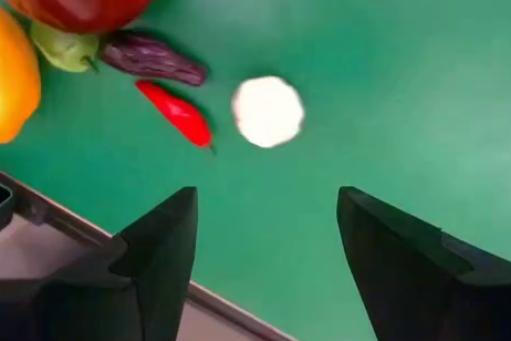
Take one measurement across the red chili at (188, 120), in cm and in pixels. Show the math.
Actual span ≈ 4.9 cm
Endpoints: (148, 81), (210, 142)
Span in pixels = √((210 - 148)² + (142 - 81)²) = 87 px
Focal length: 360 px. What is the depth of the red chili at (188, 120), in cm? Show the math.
Distance = focal length × actual span / span in pixels = 360 × 4.9 / 87 = 20.3 cm
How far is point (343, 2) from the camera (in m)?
0.18
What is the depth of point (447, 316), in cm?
6.1
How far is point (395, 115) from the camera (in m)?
0.20
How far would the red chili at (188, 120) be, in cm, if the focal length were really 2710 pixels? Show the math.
Distance = focal length × actual span / span in pixels = 2710 × 4.9 / 87 = 152.6 cm
